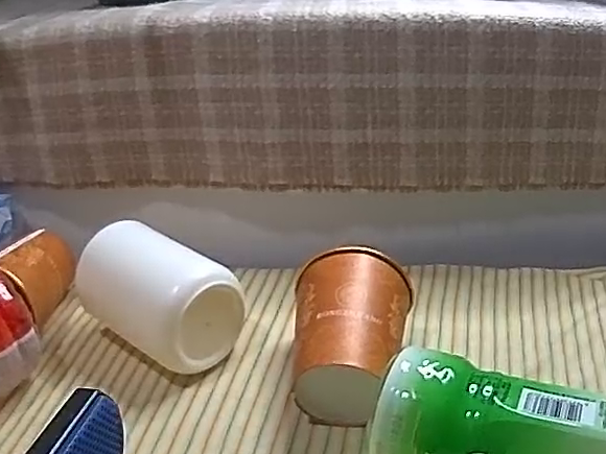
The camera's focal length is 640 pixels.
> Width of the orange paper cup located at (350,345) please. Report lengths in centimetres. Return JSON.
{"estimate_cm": 5.8}
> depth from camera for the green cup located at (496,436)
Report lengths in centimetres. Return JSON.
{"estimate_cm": 26.5}
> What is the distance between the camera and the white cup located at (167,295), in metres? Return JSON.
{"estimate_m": 0.348}
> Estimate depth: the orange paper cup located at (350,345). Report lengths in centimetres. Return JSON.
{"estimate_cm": 32.2}
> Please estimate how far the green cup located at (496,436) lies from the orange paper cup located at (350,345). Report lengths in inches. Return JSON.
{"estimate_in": 3.6}
